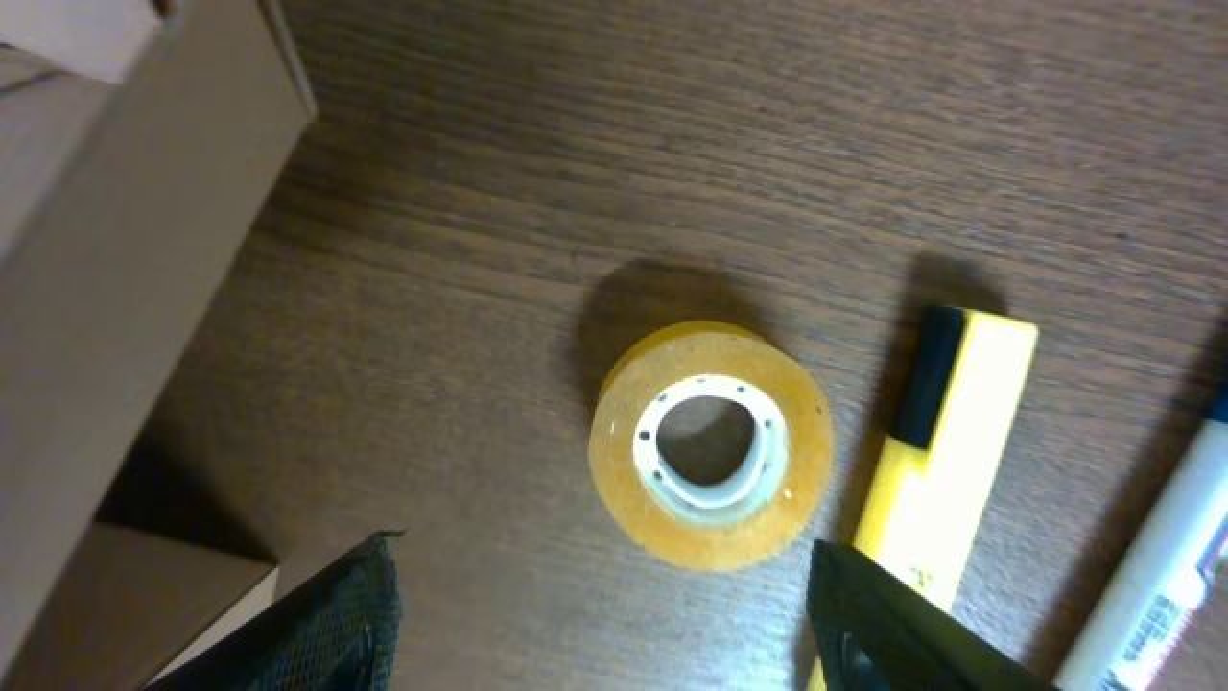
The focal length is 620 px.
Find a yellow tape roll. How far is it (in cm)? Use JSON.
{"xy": [718, 526], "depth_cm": 14.5}
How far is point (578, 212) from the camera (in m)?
0.15
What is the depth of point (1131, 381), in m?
0.15
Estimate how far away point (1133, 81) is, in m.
0.14
